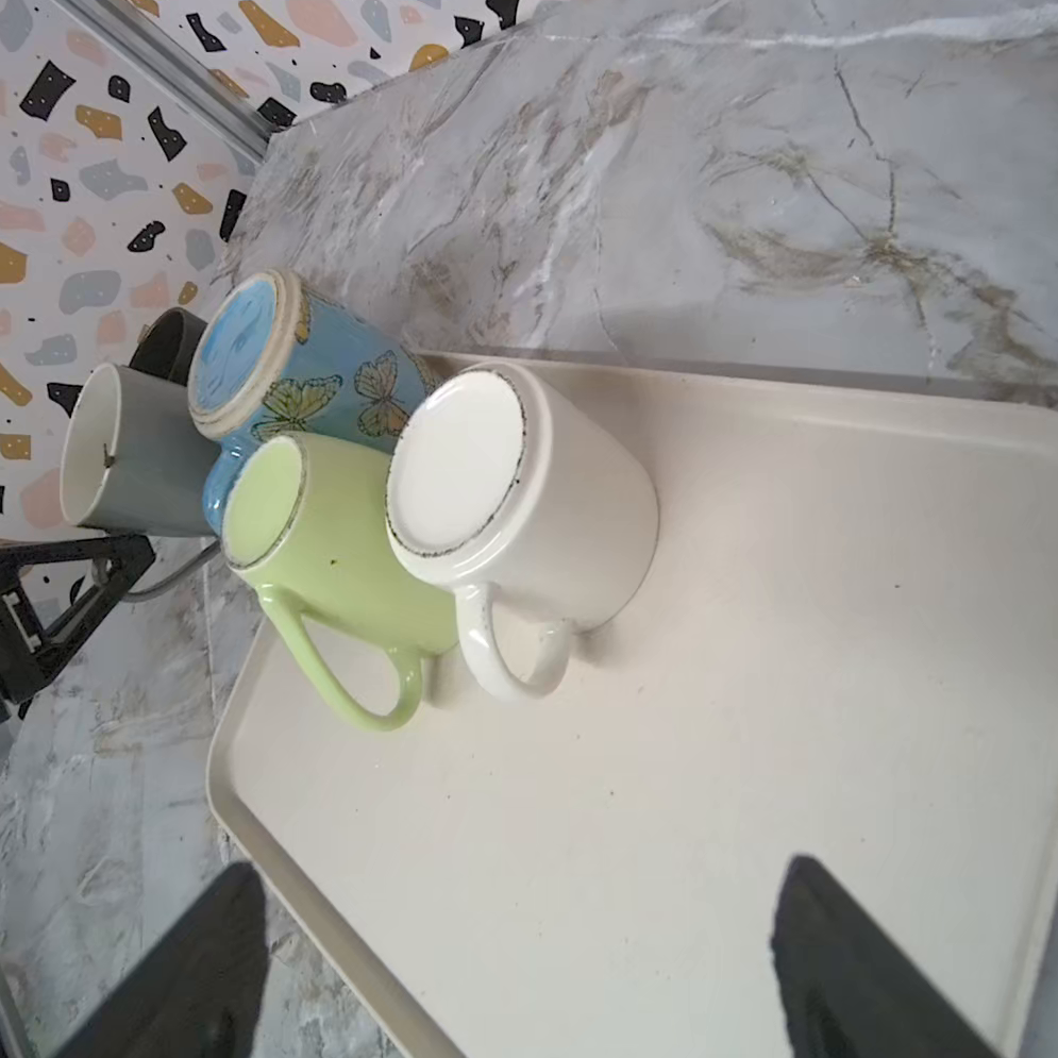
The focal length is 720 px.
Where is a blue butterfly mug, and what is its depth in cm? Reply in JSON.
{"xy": [291, 368], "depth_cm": 31.3}
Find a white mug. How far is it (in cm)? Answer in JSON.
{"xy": [518, 491], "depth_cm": 23.6}
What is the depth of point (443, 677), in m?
0.338
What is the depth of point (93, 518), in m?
0.359
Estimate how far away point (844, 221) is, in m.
0.289
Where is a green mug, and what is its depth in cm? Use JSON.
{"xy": [305, 514], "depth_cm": 27.5}
